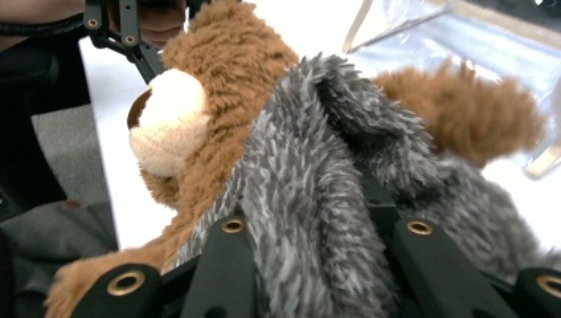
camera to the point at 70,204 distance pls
36.5 cm
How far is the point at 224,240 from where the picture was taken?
6.7 cm
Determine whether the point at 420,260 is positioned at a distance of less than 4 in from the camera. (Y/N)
Y
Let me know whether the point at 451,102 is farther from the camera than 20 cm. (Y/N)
N
